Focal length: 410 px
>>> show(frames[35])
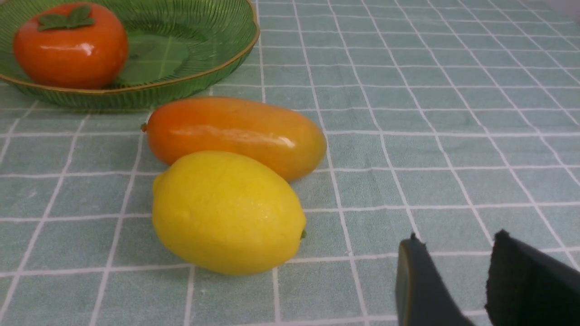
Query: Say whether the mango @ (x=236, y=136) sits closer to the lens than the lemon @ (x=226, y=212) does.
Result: Nope
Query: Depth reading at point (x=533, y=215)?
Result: 29.3 centimetres
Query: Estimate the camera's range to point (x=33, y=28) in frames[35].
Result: 31.7 centimetres
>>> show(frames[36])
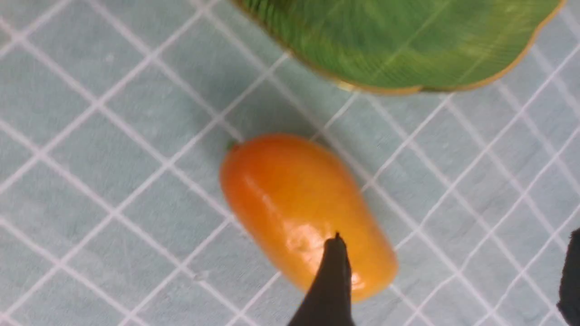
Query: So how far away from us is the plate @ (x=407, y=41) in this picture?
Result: 25.5 centimetres
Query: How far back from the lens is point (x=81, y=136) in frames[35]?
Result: 32.2 centimetres
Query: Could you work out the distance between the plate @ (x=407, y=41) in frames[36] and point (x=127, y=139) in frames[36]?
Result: 17.5 centimetres
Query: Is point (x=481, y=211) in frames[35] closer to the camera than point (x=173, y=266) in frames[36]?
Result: Nope
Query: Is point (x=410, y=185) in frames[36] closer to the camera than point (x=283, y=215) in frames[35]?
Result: Nope
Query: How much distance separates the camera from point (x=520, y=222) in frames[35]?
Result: 28.7 centimetres
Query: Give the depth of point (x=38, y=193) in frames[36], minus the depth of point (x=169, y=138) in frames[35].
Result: -4.0 centimetres
